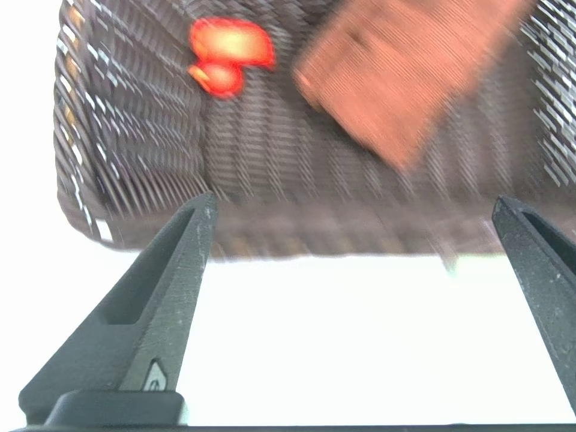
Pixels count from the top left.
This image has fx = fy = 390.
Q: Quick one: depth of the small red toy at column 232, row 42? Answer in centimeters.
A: 26.7 cm.
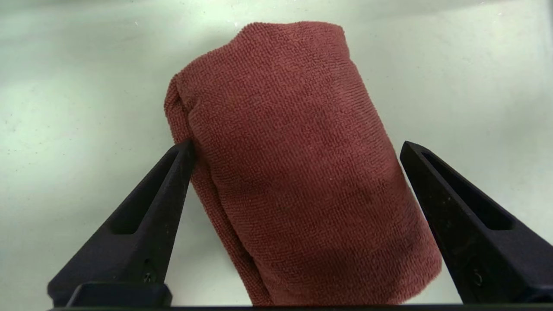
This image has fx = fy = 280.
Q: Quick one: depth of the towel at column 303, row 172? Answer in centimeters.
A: 10.0 cm.
